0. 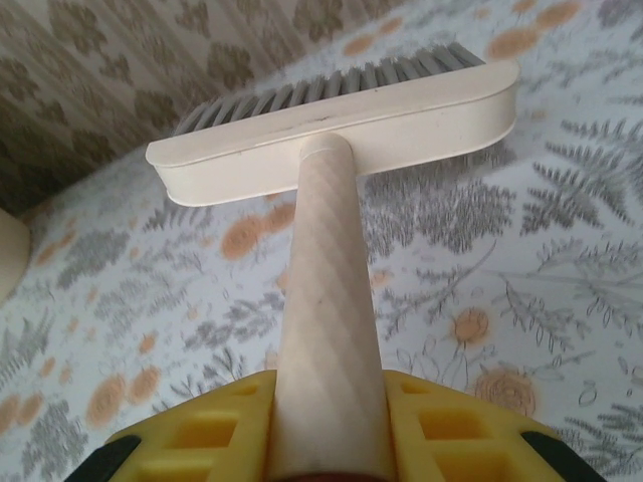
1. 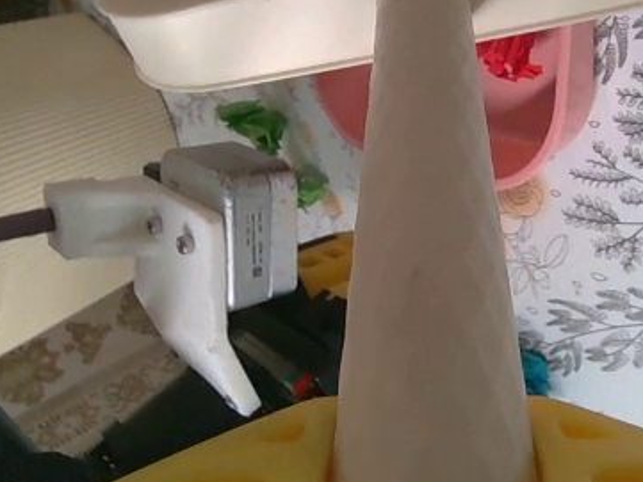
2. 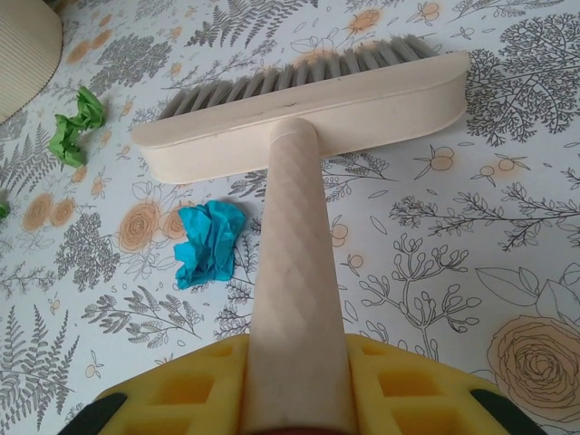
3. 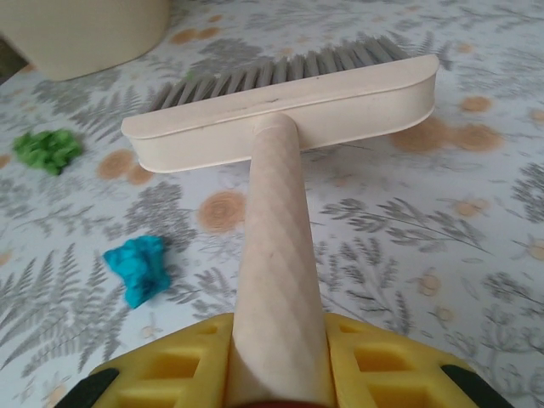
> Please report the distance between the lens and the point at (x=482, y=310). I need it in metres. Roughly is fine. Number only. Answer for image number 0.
0.21
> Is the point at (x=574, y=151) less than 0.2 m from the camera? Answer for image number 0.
No
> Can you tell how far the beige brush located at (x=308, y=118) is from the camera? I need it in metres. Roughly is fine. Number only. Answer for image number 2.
0.15
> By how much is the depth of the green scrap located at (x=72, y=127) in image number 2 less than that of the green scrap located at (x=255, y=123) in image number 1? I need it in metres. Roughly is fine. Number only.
0.08
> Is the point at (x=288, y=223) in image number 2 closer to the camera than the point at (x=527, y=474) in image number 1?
No
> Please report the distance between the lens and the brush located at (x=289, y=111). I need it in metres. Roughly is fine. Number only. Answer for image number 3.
0.15
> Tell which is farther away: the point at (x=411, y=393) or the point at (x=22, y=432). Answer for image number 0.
point at (x=22, y=432)
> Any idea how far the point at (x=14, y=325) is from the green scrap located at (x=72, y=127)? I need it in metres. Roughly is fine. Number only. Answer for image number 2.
0.18
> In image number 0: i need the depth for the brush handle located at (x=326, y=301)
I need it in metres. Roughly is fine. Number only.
0.09
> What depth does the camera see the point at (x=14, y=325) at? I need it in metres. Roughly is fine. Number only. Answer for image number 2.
0.29
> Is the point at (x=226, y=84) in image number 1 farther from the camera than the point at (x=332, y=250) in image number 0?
Yes
